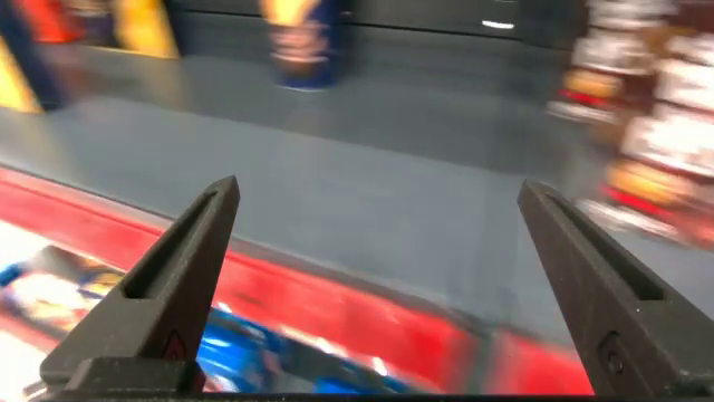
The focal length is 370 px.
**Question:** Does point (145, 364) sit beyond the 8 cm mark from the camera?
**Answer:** No

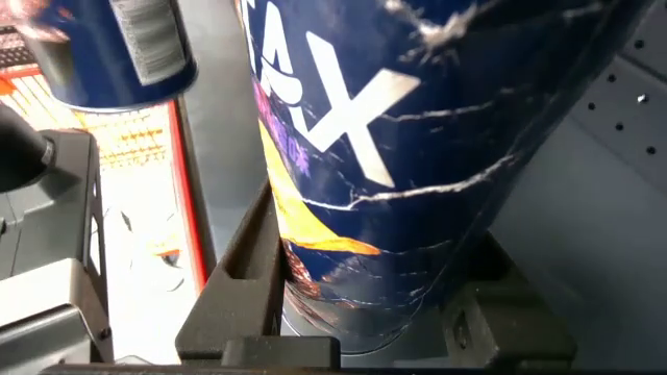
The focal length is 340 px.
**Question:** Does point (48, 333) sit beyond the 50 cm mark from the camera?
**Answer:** No

